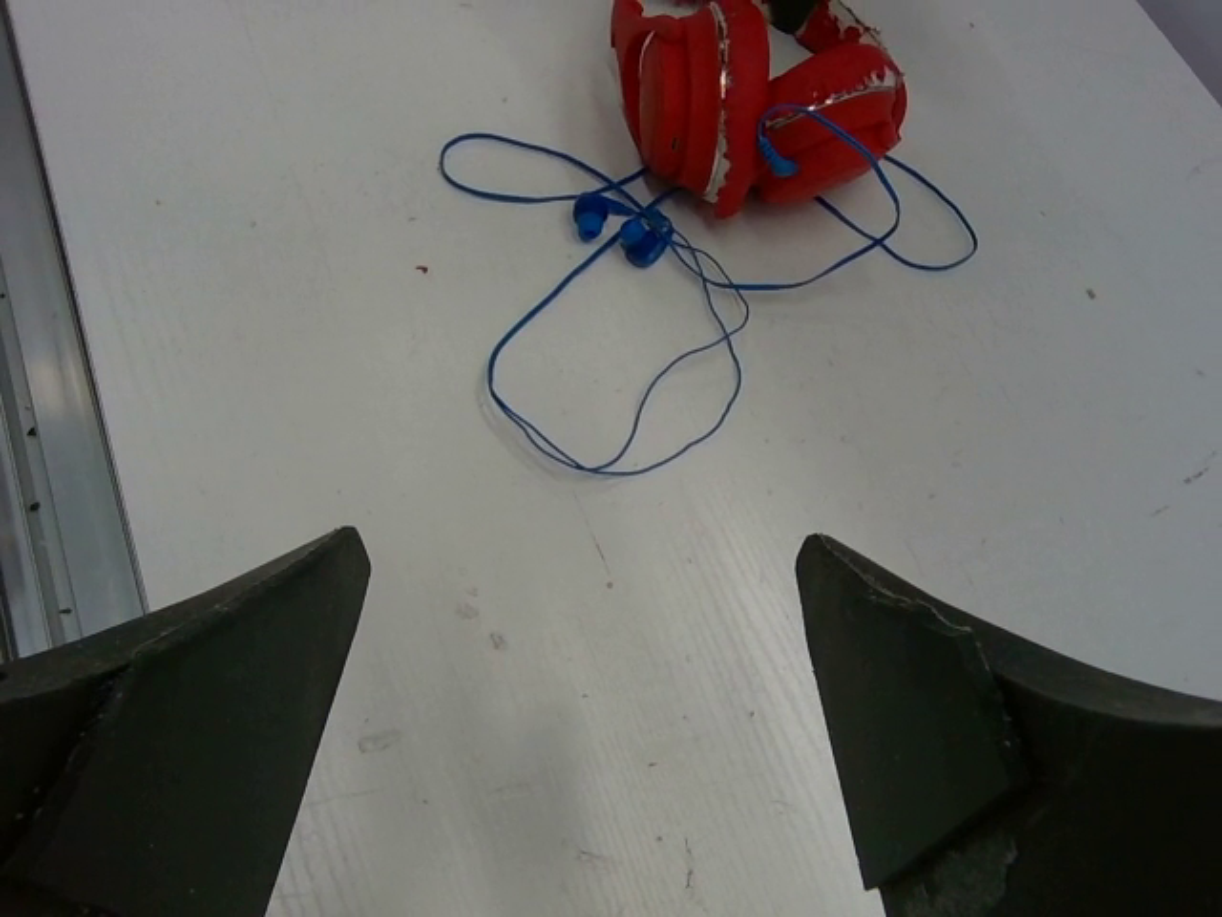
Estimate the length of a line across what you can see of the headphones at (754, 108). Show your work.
Physical size ≈ 13.1 cm
Endpoints: (625, 108), (905, 108)
Size in the image = 905 - 625 = 280 px
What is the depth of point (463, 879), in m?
0.242
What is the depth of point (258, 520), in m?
0.269
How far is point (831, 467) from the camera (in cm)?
33.4
